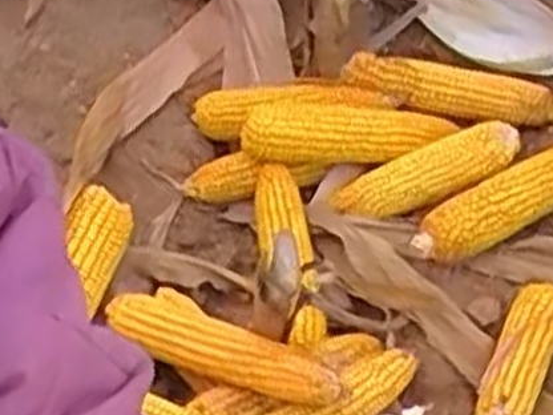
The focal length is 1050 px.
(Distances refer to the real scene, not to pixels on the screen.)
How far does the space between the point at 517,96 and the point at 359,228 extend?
0.673 feet

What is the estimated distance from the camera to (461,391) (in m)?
0.85

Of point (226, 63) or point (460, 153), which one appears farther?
point (226, 63)

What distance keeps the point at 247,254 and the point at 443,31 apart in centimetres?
32.2

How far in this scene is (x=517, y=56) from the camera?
1018mm

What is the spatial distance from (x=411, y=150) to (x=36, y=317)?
0.69m

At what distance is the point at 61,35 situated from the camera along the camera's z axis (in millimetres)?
1102

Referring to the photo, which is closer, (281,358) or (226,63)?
(281,358)

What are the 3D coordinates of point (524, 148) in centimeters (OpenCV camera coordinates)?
(23.4, -5.6, 99.0)

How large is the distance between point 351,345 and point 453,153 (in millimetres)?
197

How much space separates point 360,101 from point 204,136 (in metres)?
0.16

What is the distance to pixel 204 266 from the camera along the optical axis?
3.129 feet

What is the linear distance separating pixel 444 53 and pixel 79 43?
1.242 feet

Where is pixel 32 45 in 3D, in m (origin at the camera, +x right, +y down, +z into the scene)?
(-0.250, -0.165, 1.080)

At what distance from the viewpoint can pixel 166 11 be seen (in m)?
1.10

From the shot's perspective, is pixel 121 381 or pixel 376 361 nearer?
pixel 121 381

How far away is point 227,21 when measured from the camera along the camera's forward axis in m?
1.10

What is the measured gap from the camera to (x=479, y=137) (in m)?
0.92

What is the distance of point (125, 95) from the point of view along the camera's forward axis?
1.05 m

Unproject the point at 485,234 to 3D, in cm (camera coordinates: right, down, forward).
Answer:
(18.0, 2.3, 90.0)

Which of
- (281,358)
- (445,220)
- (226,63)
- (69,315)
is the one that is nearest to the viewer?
(69,315)

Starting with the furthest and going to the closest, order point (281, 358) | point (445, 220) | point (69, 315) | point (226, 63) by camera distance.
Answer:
point (226, 63), point (445, 220), point (281, 358), point (69, 315)

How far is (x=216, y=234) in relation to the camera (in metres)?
1.00
